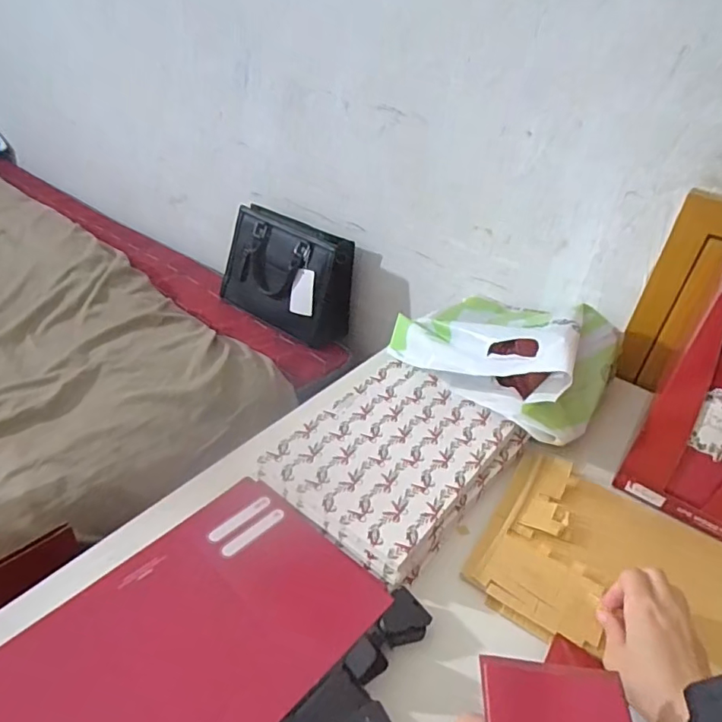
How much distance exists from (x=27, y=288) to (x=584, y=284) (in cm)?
101.2

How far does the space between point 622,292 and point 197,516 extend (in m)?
0.615

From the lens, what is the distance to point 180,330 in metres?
0.925

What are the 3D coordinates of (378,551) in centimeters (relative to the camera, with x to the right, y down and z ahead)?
(1.5, 16.2, 44.5)

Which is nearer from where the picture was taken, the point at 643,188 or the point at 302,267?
the point at 643,188

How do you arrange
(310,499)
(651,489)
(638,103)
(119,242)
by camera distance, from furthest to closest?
(119,242) → (638,103) → (651,489) → (310,499)

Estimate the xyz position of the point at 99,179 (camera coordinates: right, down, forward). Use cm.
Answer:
(-72.7, -50.3, 145.2)

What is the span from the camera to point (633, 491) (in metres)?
0.557

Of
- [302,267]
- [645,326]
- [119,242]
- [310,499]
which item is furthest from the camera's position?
[119,242]

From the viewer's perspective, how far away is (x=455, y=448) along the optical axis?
55.2cm

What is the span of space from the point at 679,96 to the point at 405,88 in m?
0.387

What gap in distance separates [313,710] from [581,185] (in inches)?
26.95

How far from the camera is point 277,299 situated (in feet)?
3.306

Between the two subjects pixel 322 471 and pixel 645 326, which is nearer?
pixel 322 471

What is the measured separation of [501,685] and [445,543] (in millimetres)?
175

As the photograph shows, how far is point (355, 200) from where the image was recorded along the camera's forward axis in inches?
37.74

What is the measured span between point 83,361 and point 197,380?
0.625 feet

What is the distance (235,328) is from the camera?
1.046 meters

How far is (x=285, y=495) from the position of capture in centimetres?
50.5

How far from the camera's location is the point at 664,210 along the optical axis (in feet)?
2.169

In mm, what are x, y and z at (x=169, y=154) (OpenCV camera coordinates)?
(-453, -487, 1236)

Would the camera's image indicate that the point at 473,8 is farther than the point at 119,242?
No

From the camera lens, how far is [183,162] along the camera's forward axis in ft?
3.951
